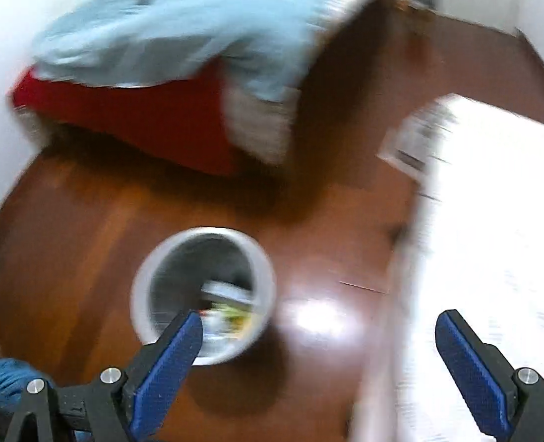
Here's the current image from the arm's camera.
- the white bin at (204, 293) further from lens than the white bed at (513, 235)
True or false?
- True
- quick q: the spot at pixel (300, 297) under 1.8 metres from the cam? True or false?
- True
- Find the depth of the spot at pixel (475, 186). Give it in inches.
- 12.6 inches
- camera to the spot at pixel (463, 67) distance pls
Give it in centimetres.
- 125.0 centimetres
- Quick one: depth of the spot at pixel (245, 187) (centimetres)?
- 95.9 centimetres
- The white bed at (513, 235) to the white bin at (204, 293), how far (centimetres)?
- 58.4 centimetres
